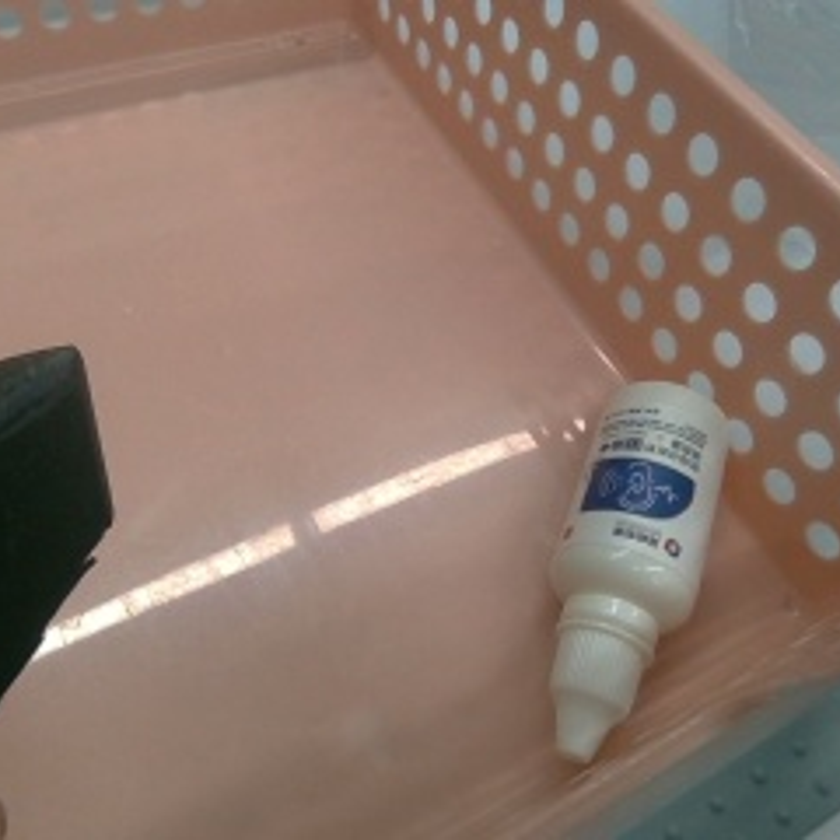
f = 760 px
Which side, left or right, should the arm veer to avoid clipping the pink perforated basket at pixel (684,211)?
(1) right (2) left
2
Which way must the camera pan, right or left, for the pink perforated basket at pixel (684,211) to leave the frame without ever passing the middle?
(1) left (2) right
1
